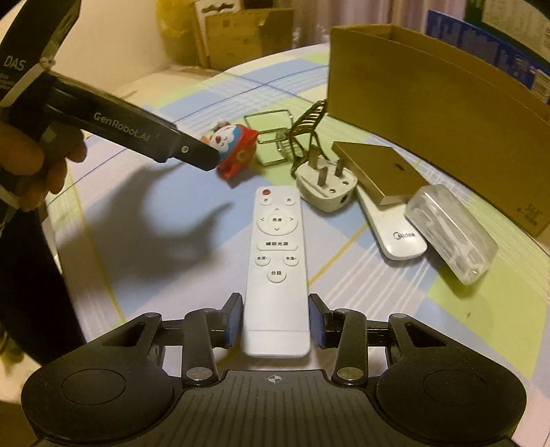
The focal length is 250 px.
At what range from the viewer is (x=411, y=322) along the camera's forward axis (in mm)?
80

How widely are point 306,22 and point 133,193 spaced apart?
71.78 inches

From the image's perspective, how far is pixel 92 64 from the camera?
0.99 meters

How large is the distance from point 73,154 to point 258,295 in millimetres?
169

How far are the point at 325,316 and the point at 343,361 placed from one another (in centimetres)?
3.6

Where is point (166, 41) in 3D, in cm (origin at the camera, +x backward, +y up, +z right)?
(-118.6, 126.8, -69.7)

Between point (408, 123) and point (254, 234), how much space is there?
0.22 m

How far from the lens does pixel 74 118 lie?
87 millimetres

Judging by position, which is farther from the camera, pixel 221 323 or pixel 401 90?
pixel 401 90

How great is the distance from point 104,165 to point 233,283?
250 mm

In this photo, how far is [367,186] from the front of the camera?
8.13 inches

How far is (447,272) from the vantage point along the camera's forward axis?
17.9 cm

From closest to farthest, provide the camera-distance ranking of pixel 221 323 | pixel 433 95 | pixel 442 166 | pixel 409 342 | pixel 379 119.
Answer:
pixel 409 342
pixel 221 323
pixel 433 95
pixel 442 166
pixel 379 119

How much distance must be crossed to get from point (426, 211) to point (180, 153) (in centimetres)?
18.8

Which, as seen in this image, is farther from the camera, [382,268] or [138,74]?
[138,74]

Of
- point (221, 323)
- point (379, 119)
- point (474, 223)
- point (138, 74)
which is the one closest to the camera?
point (221, 323)

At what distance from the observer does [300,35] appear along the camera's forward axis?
1.42 meters

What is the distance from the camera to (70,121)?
87mm

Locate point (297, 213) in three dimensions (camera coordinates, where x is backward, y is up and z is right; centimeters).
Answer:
(-19.8, 1.9, 1.8)

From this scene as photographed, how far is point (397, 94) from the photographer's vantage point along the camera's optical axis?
0.23 meters

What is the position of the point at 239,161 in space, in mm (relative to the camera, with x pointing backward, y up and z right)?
(-226, 69, -32)

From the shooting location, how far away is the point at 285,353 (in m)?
0.12

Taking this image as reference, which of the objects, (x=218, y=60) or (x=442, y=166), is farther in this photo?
(x=218, y=60)
